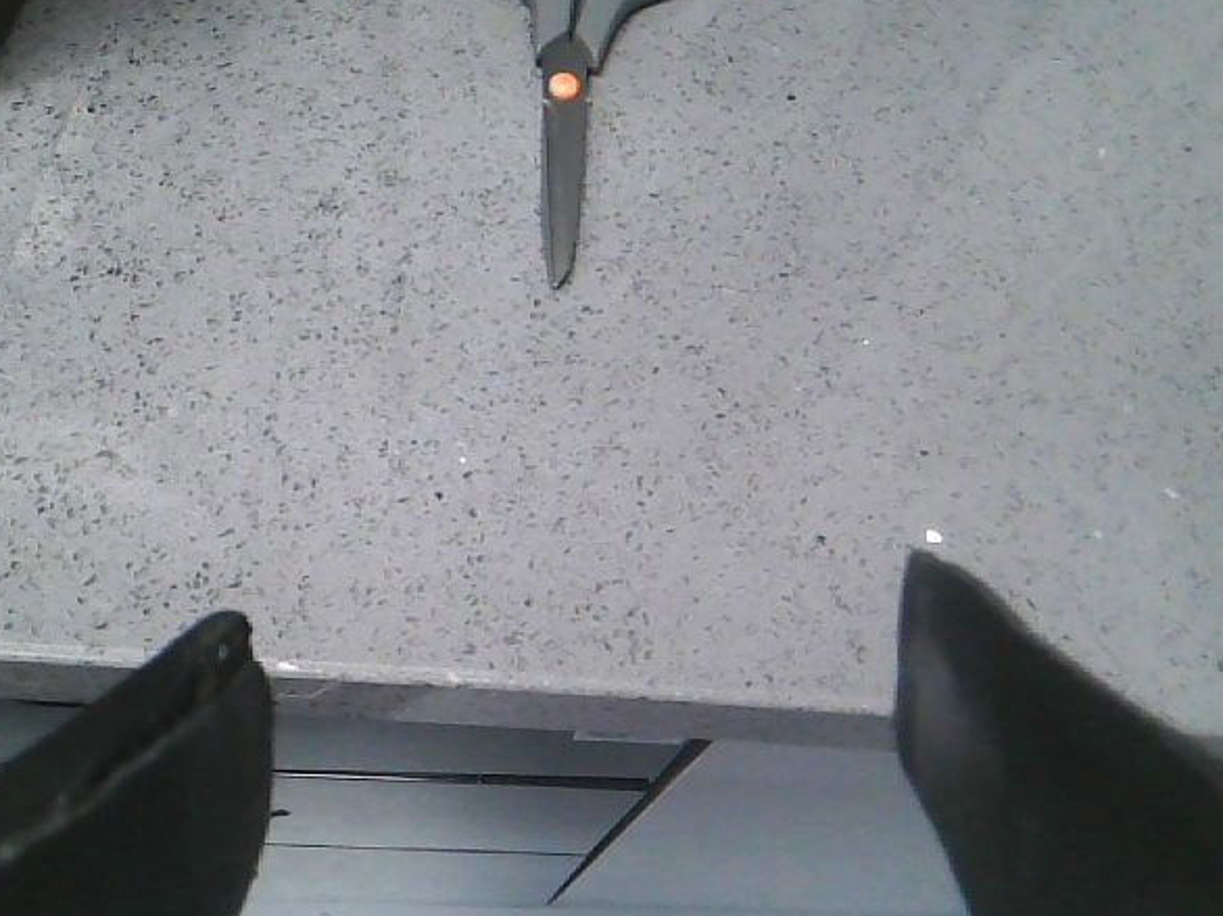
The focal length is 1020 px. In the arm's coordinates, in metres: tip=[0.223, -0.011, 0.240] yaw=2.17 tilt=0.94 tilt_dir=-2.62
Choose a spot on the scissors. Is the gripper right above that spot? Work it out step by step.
Scissors: at (581, 46)
Going straight down, the gripper lands at: (536, 871)
Gap right in the image ≈ 0.013 m
Gap up in the image ≈ 0.261 m
Image right, in the arm's axes = (cos(yaw), sin(yaw)) = (cos(2.17), sin(2.17)) = (-0.564, 0.826)
Image up, in the arm's axes = (-sin(yaw), cos(yaw)) = (-0.826, -0.564)
Move = gap right · image right + gap up · image up = 0.013 · (-0.564, 0.826) + 0.261 · (-0.826, -0.564) = (-0.223, -0.136) m
New position = tip + move = (0.223, -0.011) + (-0.223, -0.136) = (0.000, -0.147) m
Length of the move = √((-0.223)² + (-0.136)²) = 0.261 m
Lined up (within 0.02 m)? 0.261 ≥ 0.02, so no
